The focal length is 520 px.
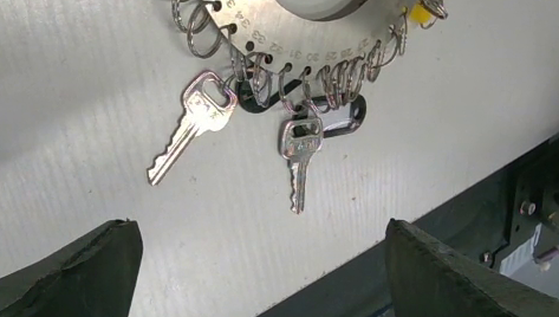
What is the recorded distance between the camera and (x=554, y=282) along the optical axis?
22.05 inches

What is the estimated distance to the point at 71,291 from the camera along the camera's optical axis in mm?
98

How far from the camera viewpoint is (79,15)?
0.604 feet

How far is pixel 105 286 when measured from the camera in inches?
4.69

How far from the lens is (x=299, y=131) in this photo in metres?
0.265

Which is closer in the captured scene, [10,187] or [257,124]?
[10,187]

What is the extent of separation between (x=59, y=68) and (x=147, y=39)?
0.036 meters

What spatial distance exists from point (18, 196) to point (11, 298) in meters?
0.115

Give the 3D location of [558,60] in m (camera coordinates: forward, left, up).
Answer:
(0.413, -0.222, 0.077)

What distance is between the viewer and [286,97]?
9.98 inches

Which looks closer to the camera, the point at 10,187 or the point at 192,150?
the point at 10,187

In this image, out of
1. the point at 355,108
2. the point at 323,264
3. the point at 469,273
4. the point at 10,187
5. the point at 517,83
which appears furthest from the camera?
the point at 517,83

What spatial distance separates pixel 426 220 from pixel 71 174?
25.3 cm

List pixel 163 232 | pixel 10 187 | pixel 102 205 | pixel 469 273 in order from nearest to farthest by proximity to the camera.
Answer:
pixel 469 273 → pixel 10 187 → pixel 102 205 → pixel 163 232

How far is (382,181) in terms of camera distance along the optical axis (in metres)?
0.320

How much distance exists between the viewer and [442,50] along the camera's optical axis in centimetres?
32.0

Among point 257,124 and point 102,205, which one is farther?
point 257,124

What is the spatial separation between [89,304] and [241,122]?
0.143 meters

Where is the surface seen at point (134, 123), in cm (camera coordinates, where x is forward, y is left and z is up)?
(20.8, 6.0, 1.4)

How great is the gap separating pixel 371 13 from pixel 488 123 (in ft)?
0.530

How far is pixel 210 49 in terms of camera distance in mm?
221

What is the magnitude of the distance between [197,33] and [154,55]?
2.1cm

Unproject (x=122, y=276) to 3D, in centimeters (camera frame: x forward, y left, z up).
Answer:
(13.3, 4.1, -3.1)
